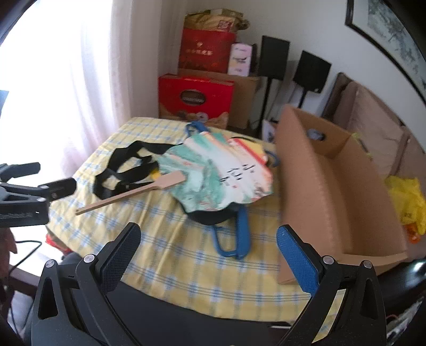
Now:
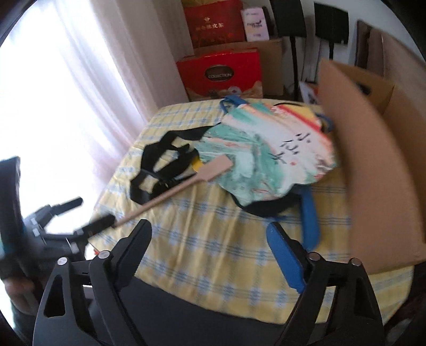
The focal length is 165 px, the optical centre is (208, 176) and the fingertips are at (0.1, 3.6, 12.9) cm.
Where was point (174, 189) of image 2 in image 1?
[133, 191]
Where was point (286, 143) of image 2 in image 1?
[233, 170]
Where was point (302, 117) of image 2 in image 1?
[252, 151]
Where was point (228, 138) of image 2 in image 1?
[185, 158]
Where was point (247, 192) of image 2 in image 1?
[193, 203]
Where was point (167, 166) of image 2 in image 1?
[129, 170]
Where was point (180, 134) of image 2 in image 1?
[146, 146]
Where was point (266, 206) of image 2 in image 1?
[207, 216]
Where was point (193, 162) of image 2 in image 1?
[153, 172]
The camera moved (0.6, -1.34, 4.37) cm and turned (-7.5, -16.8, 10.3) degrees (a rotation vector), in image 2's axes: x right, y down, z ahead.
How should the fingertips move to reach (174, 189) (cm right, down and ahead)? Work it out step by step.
Same point in image 1: (133, 191)
Lens distortion: too large to triangulate
Estimated depth ≈ 20.9 cm
Right of the camera ≈ -4.5 cm
Down from the camera ≈ 1.6 cm
From the fingertips = (right, down, depth) - fingertips = (-4.5, 1.6, 20.9) - (0.1, 3.6, 12.9) = (-4.6, -2.0, 8.0) cm
Between the fingers? no
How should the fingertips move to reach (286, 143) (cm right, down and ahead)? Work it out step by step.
Same point in image 1: (233, 170)
Lens distortion: small
Corrected for the turn = (233, 170) rotated by (7.5, 16.8, -10.3) degrees = (283, 137)
Shift in y = 137 - 143 = -6 px, too small to triangulate
Estimated depth ≈ 19.2 cm
Right of the camera ≈ 10.1 cm
Down from the camera ≈ -4.3 cm
From the fingertips = (right, down, depth) - fingertips = (10.1, -4.3, 19.2) - (0.1, 3.6, 12.9) = (10.0, -7.9, 6.3) cm
Between the fingers? no
